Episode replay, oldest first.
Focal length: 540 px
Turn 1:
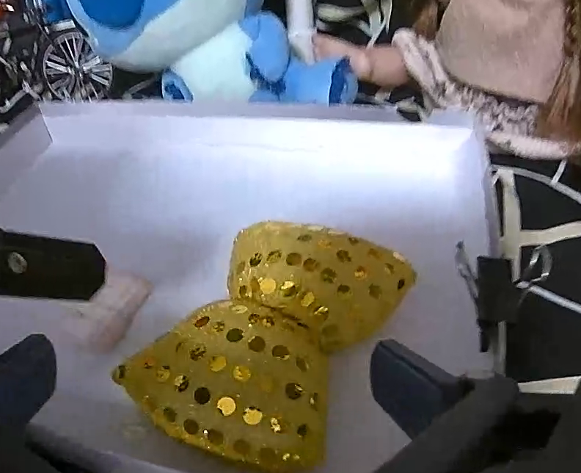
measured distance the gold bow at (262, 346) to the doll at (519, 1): 23.5 cm
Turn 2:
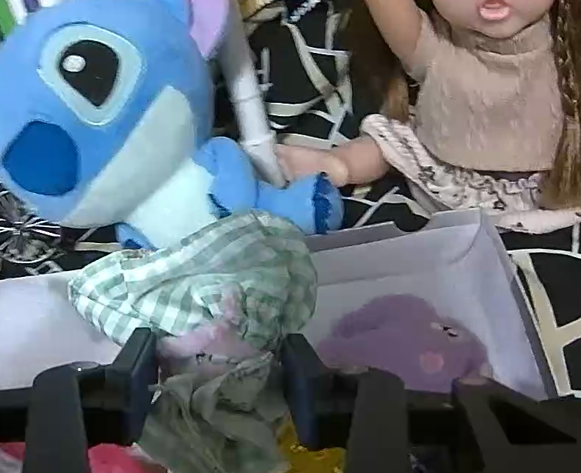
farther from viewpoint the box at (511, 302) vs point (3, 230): point (3, 230)
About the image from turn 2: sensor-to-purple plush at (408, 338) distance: 20.3 cm
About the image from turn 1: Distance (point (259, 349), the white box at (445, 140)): 17.5 cm
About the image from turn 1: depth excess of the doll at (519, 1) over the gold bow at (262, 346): 8.3 cm
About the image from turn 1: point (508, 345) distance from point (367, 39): 26.7 cm
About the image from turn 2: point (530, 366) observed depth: 19.7 cm
